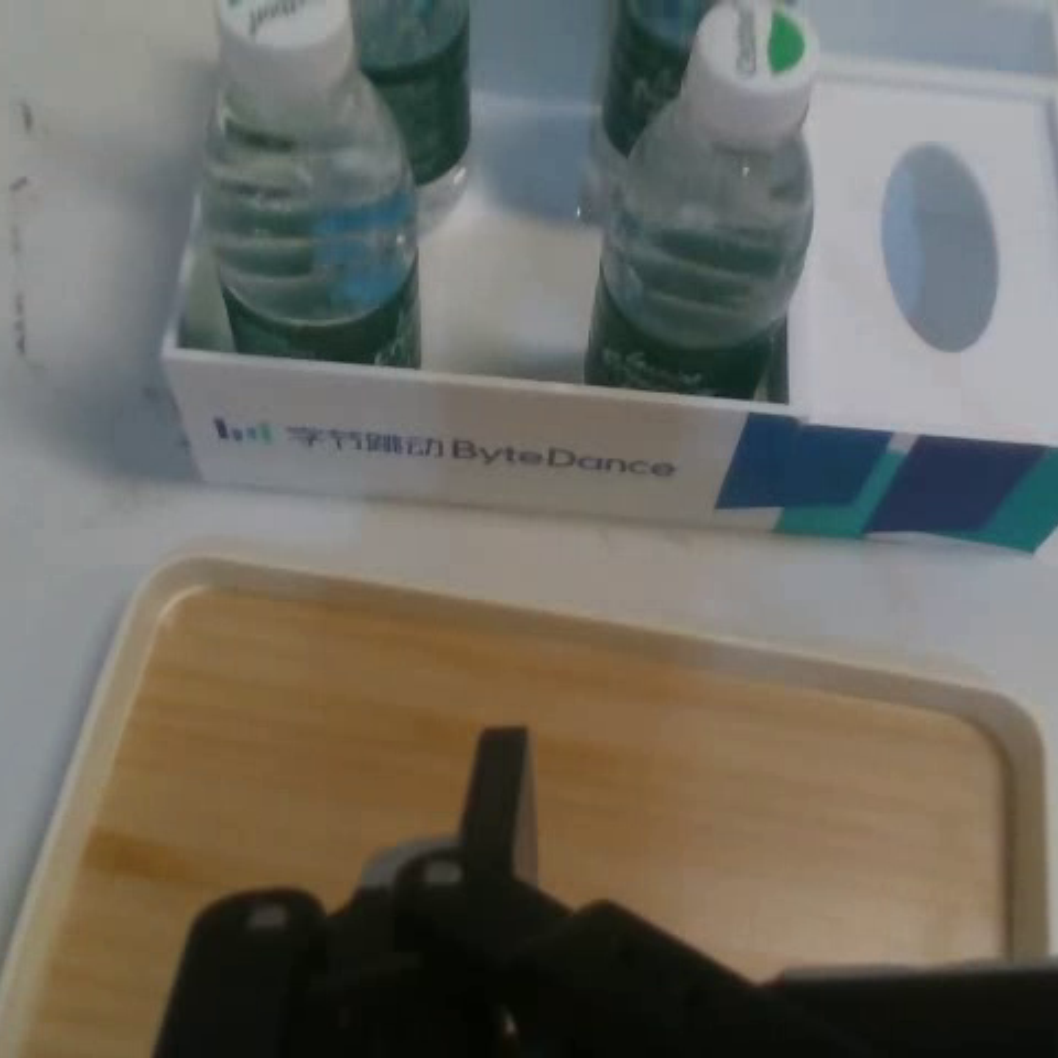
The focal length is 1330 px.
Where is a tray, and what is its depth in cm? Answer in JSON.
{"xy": [309, 728], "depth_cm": 42.5}
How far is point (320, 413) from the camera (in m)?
0.42
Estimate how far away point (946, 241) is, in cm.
45.8
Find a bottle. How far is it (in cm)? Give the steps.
Location: (309, 199)
Edges: (204, 187), (411, 181)
Size in pixels = √((411 - 204)² + (187 - 181)²) = 207 px
Physical size ≈ 5.6 cm
Depth = focal length · physical size / size in pixels = 1330 · 5.6 / 207 = 36.0 cm
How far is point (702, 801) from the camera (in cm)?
42.6
